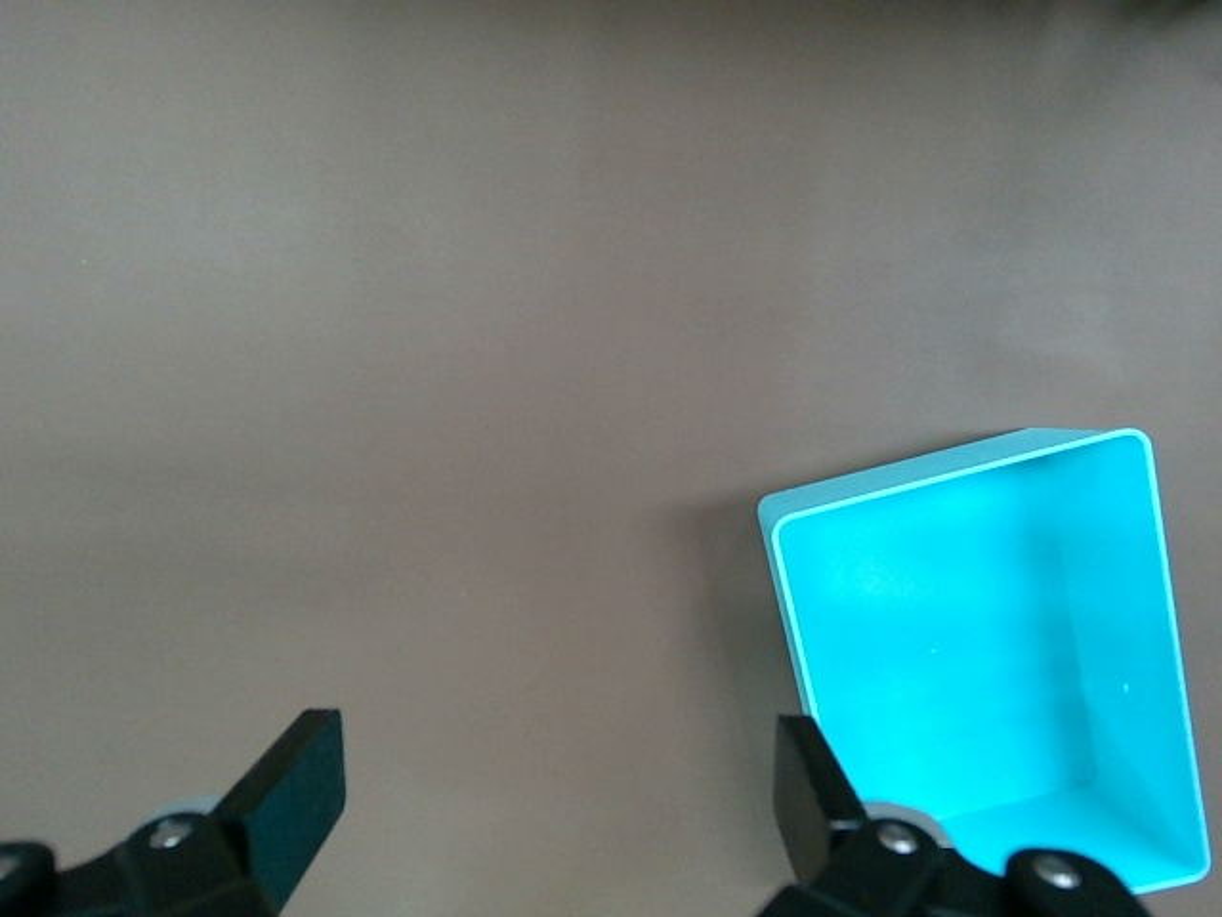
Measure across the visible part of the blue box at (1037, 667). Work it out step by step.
Physical size ~ 24.5 cm
Edges: (802, 701), (1178, 648)
Size in pixels = sqrt((1178 - 802)**2 + (701 - 648)**2) = 380 px
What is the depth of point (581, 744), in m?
0.590
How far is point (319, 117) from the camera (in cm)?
51.4
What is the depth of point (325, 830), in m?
0.142
